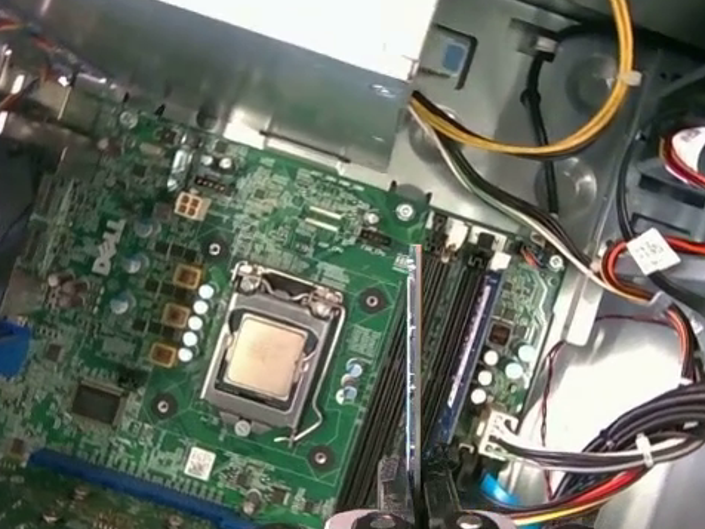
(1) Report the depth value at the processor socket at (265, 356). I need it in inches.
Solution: 10.3
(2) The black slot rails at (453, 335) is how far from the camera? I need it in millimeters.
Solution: 261
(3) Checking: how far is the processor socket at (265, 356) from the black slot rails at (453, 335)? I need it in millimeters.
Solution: 84
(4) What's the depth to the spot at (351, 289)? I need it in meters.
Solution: 0.268
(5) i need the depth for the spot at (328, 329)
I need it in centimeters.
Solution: 26.3
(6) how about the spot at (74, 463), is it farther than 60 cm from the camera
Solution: No
